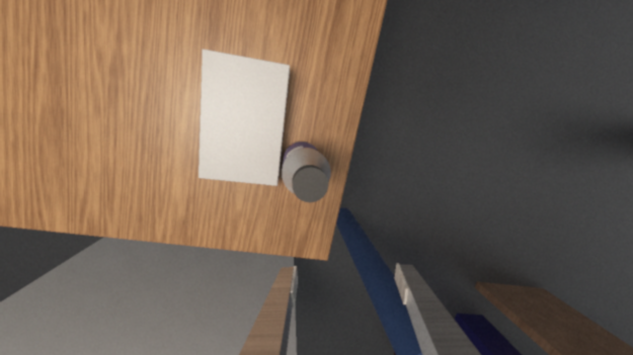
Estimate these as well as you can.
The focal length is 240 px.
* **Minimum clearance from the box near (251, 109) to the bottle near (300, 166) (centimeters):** 0.4
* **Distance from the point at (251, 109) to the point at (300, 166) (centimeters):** 12.5
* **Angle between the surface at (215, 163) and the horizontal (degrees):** 0
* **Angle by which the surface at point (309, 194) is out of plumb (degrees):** 90
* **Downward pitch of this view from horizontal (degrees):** 75
